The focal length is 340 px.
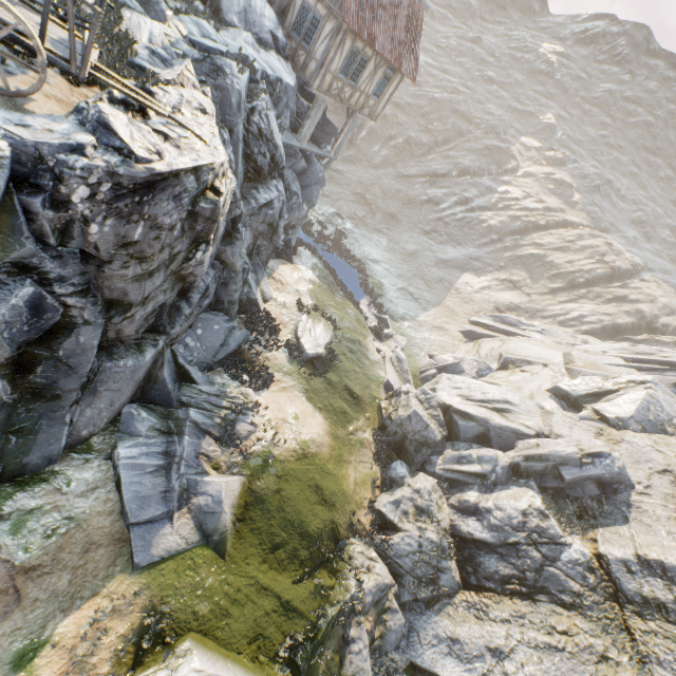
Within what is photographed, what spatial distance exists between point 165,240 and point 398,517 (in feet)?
42.1

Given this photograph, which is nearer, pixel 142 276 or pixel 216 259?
pixel 142 276

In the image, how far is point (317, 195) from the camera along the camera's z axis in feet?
77.8

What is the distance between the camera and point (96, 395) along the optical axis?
7609 mm

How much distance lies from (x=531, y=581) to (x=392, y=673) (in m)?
5.66

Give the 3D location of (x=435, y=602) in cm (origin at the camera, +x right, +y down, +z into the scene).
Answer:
(357, 968, 1236)

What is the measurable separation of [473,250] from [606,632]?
34.5 m

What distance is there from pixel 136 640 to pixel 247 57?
17.7 m

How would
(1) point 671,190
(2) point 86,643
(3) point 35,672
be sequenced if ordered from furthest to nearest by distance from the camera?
(1) point 671,190 > (2) point 86,643 > (3) point 35,672

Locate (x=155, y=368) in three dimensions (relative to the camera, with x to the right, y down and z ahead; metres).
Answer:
(-5.04, 0.83, 9.35)

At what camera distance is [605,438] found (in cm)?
1677

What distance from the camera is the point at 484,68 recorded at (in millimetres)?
63188

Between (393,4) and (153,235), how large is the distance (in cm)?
2050

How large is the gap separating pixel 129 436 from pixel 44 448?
2.00 meters

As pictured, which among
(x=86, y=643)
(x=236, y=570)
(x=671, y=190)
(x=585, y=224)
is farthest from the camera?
(x=671, y=190)

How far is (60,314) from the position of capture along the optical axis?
566 centimetres

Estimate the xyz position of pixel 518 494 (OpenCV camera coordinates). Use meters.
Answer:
(7.64, 6.66, 14.34)

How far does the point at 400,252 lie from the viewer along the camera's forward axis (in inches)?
1366

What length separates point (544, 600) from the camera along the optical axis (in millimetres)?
11547

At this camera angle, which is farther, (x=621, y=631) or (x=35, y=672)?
(x=621, y=631)

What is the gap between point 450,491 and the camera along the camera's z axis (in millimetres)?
15469

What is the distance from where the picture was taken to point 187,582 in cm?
827

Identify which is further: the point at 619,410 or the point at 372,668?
the point at 619,410
